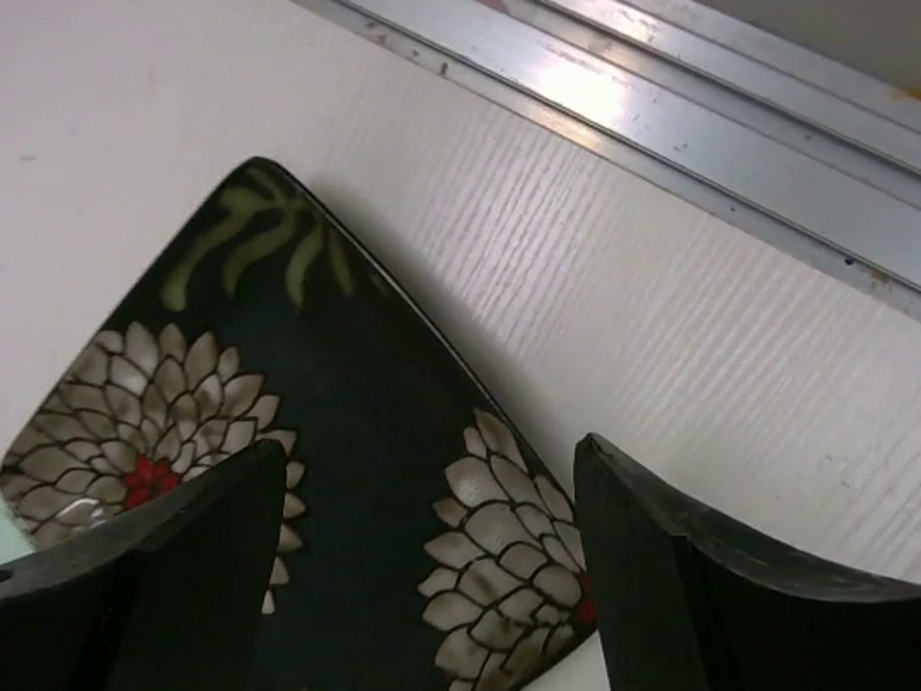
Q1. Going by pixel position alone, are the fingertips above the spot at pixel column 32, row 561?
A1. Yes.

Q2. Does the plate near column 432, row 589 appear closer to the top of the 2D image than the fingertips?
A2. No.

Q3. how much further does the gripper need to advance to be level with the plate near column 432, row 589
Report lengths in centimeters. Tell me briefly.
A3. About 0.5cm.

